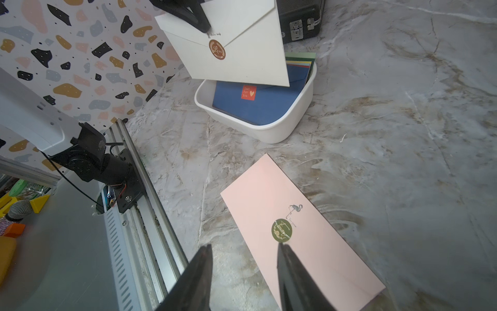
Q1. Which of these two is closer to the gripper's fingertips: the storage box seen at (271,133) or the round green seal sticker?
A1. The round green seal sticker.

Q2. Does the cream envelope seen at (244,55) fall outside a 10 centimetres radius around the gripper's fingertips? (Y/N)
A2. Y.

